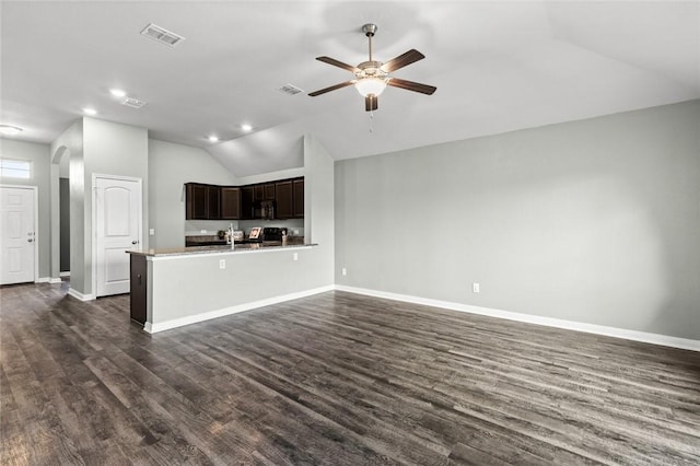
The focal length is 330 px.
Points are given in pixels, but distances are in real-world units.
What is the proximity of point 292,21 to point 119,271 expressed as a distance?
5411mm

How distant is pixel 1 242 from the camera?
674 centimetres

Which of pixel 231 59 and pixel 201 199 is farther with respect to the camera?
pixel 201 199

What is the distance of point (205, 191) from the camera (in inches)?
307

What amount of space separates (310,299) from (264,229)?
307cm

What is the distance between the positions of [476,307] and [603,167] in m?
2.40

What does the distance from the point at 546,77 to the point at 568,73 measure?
8.0 inches

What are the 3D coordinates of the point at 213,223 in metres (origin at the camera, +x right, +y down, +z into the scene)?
(-3.46, -0.24, 8.36)

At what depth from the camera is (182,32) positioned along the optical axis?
3037mm

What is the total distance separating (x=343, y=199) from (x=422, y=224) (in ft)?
5.75

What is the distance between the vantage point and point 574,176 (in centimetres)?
408

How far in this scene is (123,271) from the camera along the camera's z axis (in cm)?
599

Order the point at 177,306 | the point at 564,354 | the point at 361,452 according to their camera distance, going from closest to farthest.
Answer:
the point at 361,452 → the point at 564,354 → the point at 177,306

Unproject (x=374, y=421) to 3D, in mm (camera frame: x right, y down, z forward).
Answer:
(163, 1252, 2184)

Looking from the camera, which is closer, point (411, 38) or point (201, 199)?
point (411, 38)

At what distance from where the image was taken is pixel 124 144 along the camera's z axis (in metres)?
5.93

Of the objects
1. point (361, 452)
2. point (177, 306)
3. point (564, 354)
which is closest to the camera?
point (361, 452)

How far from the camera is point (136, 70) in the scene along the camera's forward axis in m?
3.82

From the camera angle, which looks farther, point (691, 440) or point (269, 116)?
point (269, 116)

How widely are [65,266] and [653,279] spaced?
38.3ft

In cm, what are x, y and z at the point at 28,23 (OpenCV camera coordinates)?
(-286, -186, 293)

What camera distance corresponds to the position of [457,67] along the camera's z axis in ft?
12.4

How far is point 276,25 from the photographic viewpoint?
293 cm
